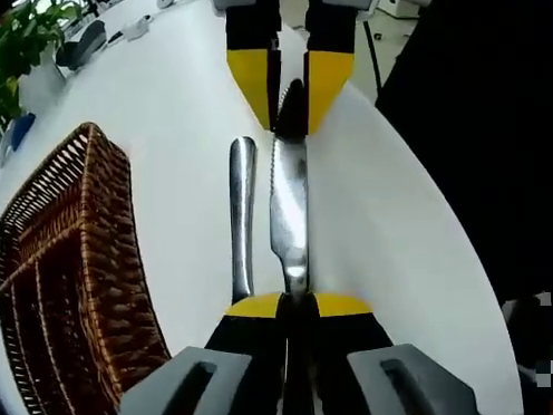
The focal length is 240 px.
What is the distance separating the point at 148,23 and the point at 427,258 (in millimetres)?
617

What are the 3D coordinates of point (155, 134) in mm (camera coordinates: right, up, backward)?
(-112, 65, -188)

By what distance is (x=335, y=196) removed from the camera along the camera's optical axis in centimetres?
14.4

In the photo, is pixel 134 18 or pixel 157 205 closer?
pixel 157 205

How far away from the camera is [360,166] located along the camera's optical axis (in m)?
0.150

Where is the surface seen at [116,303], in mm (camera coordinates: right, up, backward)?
(-90, -55, -102)

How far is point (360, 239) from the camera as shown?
0.132 meters

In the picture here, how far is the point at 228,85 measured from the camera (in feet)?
0.649

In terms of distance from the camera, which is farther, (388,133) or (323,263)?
(388,133)

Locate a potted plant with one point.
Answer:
(15,47)

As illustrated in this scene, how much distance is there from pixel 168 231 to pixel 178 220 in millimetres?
11

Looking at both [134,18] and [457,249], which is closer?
[457,249]

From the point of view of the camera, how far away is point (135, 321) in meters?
0.109

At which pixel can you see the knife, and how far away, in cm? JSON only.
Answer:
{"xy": [287, 209], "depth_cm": 13.7}

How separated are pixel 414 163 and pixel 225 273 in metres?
0.146

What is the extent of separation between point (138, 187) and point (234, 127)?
0.306 feet

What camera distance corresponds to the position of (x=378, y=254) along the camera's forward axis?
0.418 feet

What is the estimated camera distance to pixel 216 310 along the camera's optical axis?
128 millimetres

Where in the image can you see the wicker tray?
(77, 264)

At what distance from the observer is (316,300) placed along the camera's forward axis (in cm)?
9.6
